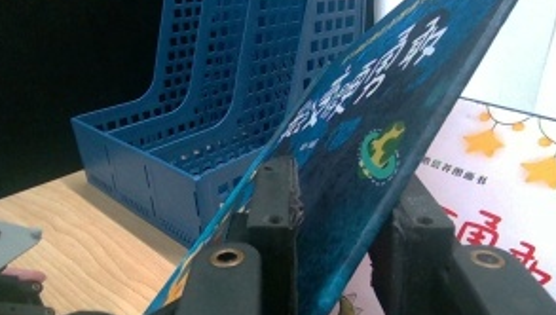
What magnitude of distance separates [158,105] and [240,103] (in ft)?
0.536

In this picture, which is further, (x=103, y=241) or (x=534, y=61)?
(x=534, y=61)

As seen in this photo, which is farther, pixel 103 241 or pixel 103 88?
pixel 103 88

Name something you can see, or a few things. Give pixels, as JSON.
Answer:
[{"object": "tilted book cover", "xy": [388, 112]}]

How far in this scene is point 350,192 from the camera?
0.094m

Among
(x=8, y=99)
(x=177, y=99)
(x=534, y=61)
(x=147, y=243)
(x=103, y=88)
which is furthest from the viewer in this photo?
(x=534, y=61)

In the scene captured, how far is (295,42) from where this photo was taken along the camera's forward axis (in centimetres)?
52.5

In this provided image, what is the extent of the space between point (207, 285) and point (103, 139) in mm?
440

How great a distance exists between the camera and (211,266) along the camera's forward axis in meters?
0.070

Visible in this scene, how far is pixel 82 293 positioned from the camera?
363 millimetres

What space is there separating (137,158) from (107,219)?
0.319 feet

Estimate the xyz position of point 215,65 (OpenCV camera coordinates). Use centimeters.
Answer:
(-8.1, -12.0, 54.6)

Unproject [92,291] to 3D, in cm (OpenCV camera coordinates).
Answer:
(-16.3, 11.8, 36.6)

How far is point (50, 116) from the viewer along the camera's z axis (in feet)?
3.847

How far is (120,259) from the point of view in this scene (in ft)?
1.323

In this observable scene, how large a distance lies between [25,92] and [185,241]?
939 mm

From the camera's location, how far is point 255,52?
1.585ft

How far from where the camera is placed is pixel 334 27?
448 millimetres
